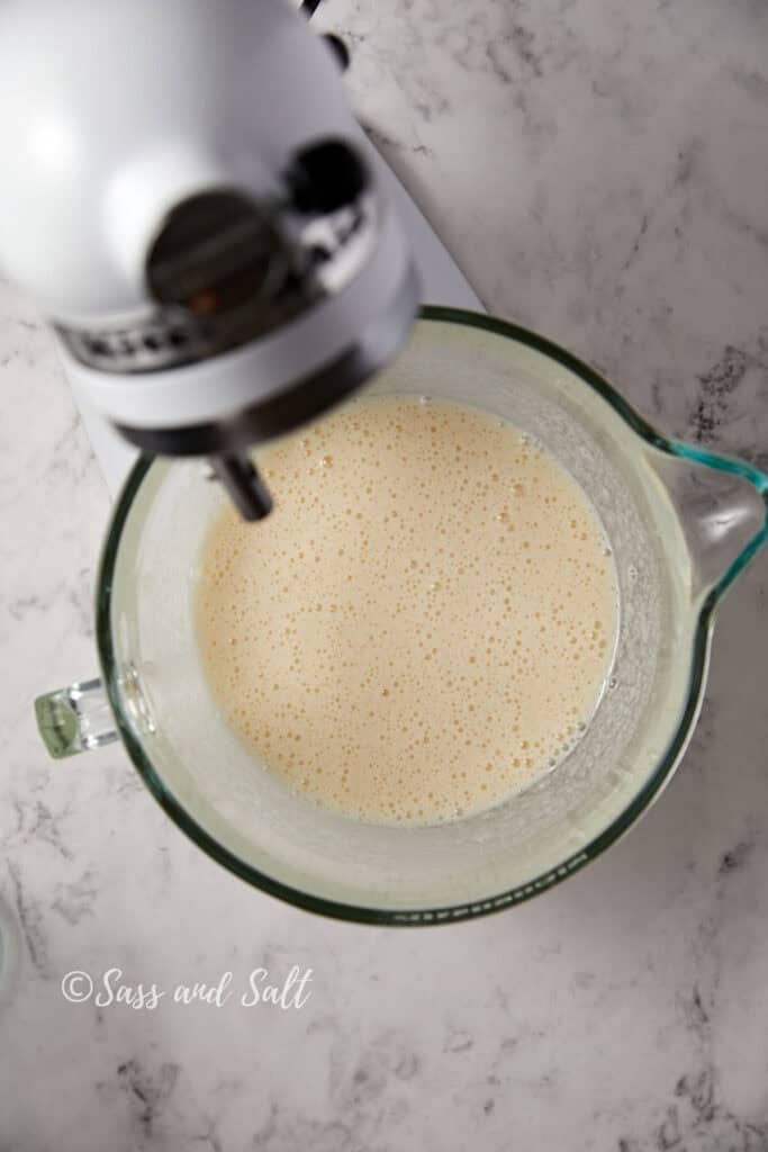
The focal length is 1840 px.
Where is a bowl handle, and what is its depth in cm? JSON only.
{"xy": [75, 719], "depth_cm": 76.4}
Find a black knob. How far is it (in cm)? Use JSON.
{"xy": [327, 177], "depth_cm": 52.1}
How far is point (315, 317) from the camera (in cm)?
53.9
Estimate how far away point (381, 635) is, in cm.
78.1
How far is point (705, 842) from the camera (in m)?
0.826
